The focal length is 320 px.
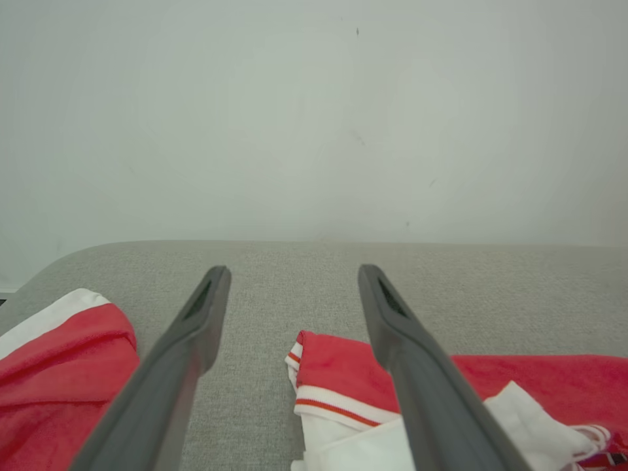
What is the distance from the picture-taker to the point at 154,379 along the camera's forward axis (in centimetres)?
6.2

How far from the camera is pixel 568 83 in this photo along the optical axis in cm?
58.9

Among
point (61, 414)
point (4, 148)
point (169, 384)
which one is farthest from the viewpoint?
point (4, 148)

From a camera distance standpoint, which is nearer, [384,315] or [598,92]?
[384,315]

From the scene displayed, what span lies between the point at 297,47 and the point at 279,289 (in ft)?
1.371

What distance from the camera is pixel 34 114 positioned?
0.529 meters

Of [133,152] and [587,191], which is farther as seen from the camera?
[587,191]

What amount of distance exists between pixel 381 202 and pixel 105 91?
0.544 meters

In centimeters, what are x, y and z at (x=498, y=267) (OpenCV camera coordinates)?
(20.9, 3.7, 37.7)

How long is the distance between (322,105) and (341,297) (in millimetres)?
391

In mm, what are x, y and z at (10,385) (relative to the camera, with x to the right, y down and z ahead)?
(-170, 84, 157)

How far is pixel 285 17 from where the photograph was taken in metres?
0.507

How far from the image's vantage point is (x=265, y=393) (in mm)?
209

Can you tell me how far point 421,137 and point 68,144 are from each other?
0.653 metres

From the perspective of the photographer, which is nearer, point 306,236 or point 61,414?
point 61,414

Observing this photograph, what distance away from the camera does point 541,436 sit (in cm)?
14.7

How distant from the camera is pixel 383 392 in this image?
199 millimetres

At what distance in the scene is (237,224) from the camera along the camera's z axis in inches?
26.07

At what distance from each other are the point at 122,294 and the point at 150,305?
0.042 meters

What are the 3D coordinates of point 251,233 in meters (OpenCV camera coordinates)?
(-0.132, -0.005, 0.674)

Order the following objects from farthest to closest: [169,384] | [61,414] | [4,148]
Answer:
1. [4,148]
2. [61,414]
3. [169,384]

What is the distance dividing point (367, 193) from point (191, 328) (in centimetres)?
60.6

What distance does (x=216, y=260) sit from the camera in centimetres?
36.2
